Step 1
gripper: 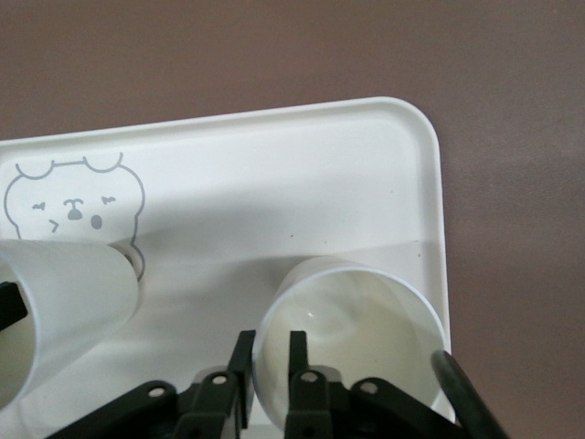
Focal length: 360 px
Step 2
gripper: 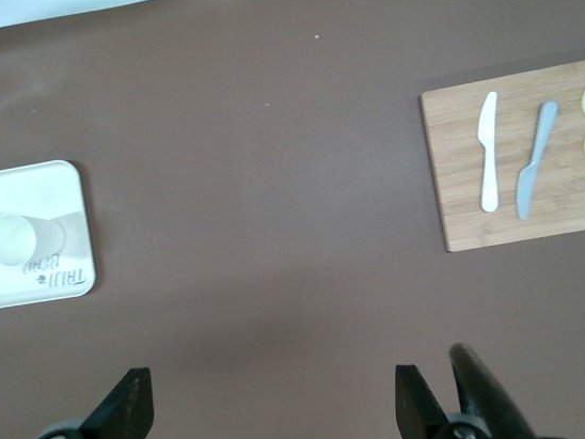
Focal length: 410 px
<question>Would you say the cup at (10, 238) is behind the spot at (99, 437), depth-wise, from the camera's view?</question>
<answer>Yes.</answer>
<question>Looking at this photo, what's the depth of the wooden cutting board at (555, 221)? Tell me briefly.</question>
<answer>23.1in or so.</answer>
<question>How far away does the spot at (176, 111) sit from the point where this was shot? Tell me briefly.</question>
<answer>Depth: 25.7in.</answer>
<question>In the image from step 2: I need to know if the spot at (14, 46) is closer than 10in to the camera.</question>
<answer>No.</answer>
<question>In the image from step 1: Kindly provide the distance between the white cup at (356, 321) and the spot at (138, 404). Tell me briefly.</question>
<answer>Just about 5.1in.</answer>
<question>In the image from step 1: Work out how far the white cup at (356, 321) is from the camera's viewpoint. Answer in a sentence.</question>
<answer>The white cup at (356, 321) sits about 8.1in away.</answer>
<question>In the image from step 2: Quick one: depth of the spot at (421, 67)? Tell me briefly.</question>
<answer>About 24.2in.</answer>
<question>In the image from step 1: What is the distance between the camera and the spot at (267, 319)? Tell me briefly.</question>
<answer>Around 5.4in.</answer>
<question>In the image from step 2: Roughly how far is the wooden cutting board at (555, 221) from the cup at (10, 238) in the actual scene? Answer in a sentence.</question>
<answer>It's about 31.3in.</answer>
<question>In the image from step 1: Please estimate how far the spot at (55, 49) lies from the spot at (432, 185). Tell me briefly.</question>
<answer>Somewhere around 10.3in.</answer>
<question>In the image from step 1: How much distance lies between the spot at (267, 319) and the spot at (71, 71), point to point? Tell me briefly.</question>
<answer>About 8.6in, straight-line.</answer>
